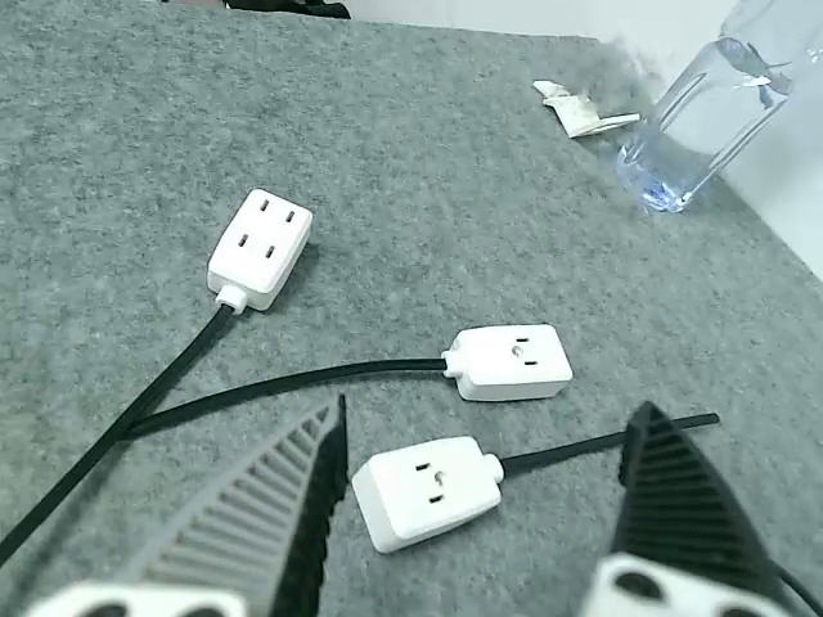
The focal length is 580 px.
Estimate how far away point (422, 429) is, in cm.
23.5
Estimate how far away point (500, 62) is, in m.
0.449
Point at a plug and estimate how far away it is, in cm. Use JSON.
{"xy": [418, 491], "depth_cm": 19.5}
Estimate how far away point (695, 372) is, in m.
0.312
